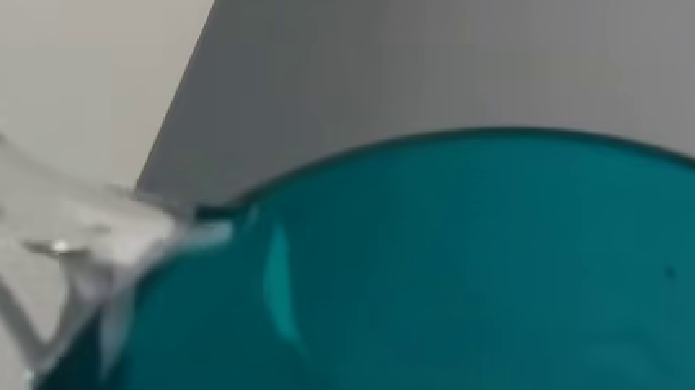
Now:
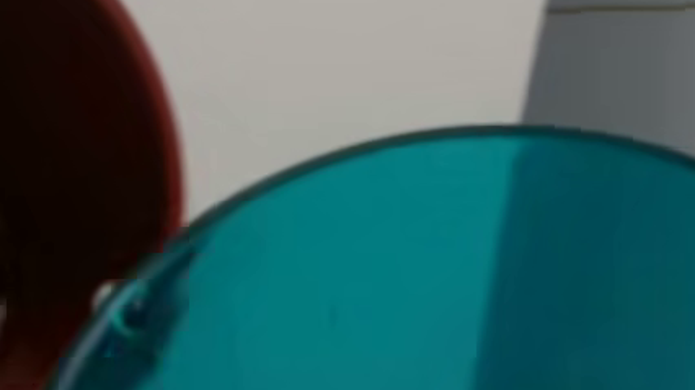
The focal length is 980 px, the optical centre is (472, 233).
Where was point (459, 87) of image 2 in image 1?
out of view
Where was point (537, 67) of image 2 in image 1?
out of view
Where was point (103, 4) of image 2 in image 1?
out of view
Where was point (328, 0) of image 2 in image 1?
out of view
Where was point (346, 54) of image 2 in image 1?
out of view
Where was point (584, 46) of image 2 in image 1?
out of view
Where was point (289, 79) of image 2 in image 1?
out of view
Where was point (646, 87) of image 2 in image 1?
out of view
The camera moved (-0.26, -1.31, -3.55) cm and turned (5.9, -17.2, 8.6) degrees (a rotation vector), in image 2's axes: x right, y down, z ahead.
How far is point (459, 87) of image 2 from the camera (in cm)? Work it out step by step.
Same point in image 1: out of view, so can't triangulate
Depth by eye: about 39.3 cm
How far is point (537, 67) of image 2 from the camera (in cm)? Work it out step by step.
Same point in image 1: out of view, so can't triangulate
Depth by eye: about 61.7 cm
